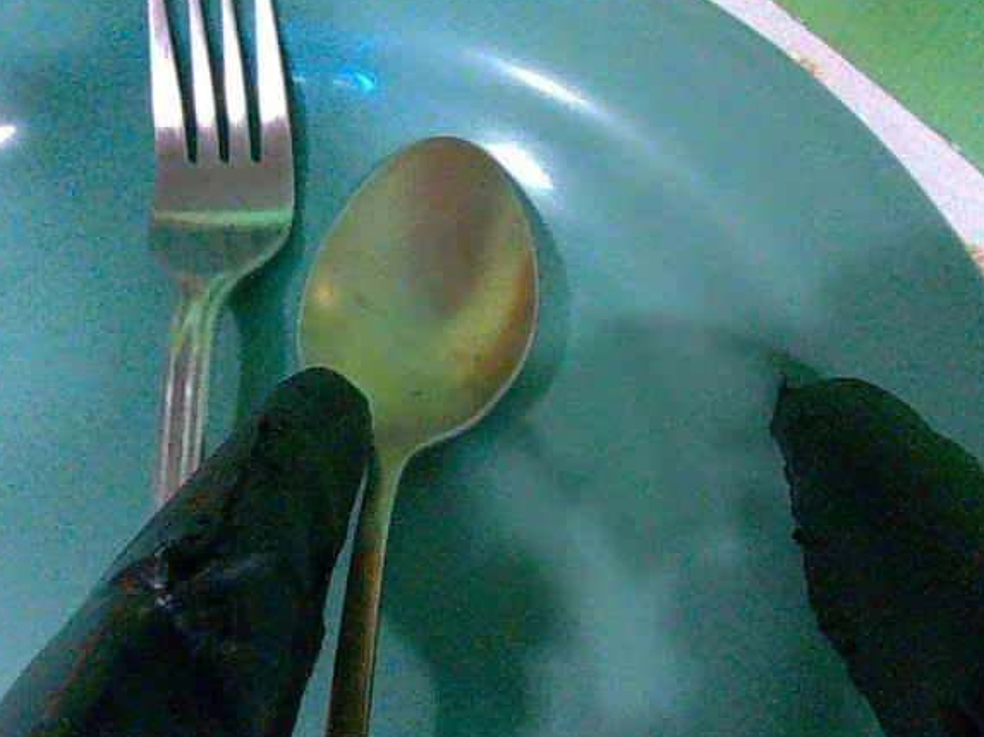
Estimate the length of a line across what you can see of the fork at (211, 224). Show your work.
Physical span ≈ 2.2 cm
Endpoints: (151, 225), (290, 224)
Span in pixels = sqrt((290 - 151)^2 + (225 - 224)^2) = 139 px
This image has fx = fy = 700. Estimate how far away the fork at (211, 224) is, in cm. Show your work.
Distance = focal length * physical span / span in pixels = 700 * 2.2 / 139 = 11.1 cm
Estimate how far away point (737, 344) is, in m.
0.11
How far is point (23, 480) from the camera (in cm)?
10.0
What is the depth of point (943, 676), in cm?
6.8
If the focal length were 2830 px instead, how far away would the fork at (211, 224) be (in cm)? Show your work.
Distance = focal length * physical span / span in pixels = 2830 * 2.2 / 139 = 44.8 cm
